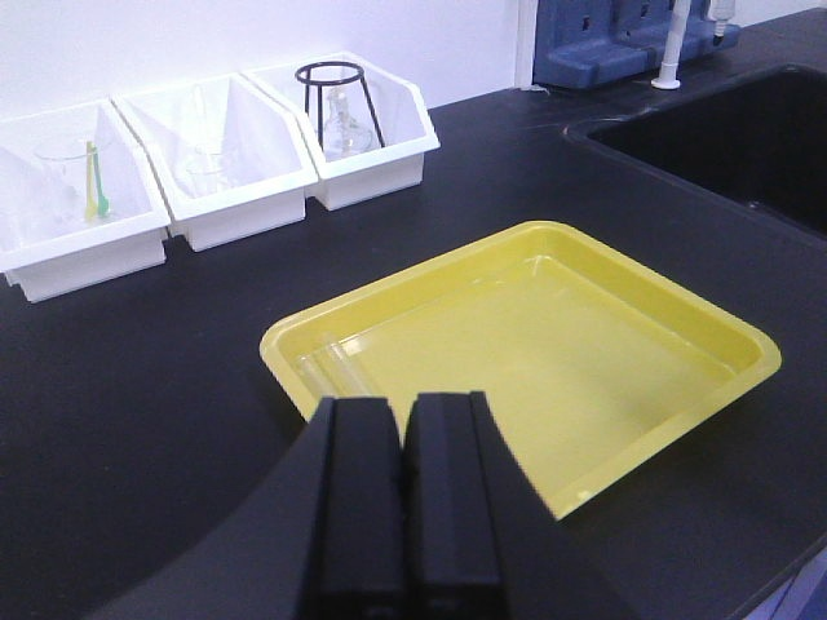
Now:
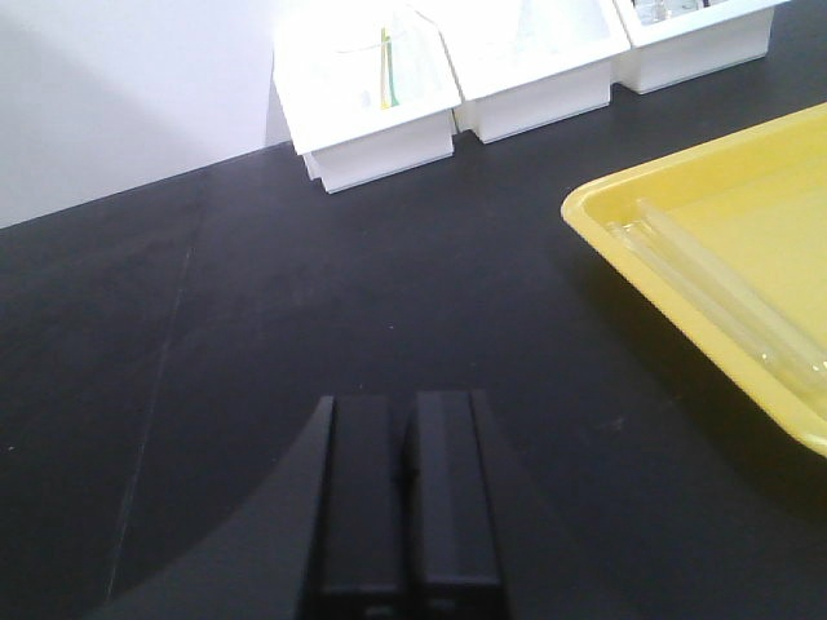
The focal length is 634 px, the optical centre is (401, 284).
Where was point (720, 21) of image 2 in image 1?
[385, 162]
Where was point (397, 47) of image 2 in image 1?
[104, 156]
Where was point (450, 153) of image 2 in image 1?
[162, 260]
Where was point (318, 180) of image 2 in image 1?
[17, 286]
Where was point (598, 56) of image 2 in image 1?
[293, 186]
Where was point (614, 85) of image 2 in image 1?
[309, 200]
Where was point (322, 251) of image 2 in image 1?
[27, 377]
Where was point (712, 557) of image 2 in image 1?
out of view
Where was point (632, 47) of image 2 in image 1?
[319, 179]
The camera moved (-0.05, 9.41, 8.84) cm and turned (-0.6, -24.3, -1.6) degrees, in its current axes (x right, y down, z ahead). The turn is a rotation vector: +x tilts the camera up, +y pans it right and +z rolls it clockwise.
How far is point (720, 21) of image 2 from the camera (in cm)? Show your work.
Same point in image 1: (385, 162)
Lens distortion: small
Without the rotation = (385, 162) rotated by (0.6, 24.3, 1.6) degrees = (672, 148)
Disparity in y = 148 − 21 = 127 px
Pixels from centre = 148 − 284 = -136 px
Depth = (focal length × move down − pixels from centre × move ahead) ÷ disparity = (634 × 9.41 − (-136) × 8.84) ÷ 127 = (5965.94 − (-1202.24)) ÷ 127 = 7168.18 ÷ 127 = 56.4 cm
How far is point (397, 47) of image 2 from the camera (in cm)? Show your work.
Same point in image 1: (104, 156)
Lens distortion: small
Without the rotation = (104, 156) rotated by (0.6, 24.3, 1.6) degrees = (395, 157)
Disparity in y = 157 − 47 = 110 px
Pixels from centre = 157 − 284 = -127 px
Depth = (focal length × move down − pixels from centre × move ahead) ÷ disparity = (634 × 9.41 − (-127) × 8.84) ÷ 110 = (5965.94 − (-1122.68)) ÷ 110 = 7088.62 ÷ 110 = 64.4 cm
